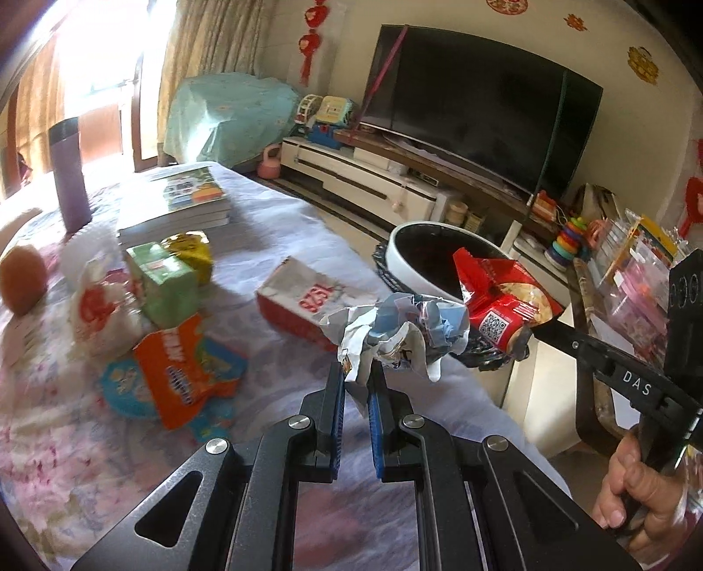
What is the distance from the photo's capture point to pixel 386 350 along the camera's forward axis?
108 millimetres

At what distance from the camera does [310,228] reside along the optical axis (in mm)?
326

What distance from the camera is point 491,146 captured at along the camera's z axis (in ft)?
3.242

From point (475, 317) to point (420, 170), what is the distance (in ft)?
3.779

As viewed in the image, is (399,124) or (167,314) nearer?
(167,314)

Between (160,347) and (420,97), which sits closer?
(160,347)

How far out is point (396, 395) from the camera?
95 mm

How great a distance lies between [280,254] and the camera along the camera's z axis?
0.279m

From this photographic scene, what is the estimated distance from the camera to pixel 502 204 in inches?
37.41

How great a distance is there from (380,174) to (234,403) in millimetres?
1285

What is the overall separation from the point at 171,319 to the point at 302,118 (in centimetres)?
177.0

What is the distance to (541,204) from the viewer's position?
0.894m

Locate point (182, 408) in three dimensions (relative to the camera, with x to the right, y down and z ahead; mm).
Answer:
(-98, 61, 124)

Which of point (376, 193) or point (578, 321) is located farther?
point (376, 193)

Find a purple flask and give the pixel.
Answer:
[71,175]

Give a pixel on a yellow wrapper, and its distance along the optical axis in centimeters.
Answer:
(193, 251), 20.6 centimeters

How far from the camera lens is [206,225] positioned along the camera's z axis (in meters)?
0.301

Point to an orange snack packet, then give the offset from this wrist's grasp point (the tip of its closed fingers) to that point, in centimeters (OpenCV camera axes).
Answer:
(185, 368), offset (-9.9, 0.4, 0.2)

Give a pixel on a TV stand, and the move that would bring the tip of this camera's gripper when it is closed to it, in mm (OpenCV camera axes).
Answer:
[373,175], offset (92, -660, 1115)

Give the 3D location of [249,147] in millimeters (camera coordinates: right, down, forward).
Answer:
(-666, -981, 1429)

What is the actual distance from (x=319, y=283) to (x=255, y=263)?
9.4 cm

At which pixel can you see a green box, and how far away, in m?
(163, 281), 0.158 m

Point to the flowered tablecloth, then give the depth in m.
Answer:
(272, 219), 0.334 m
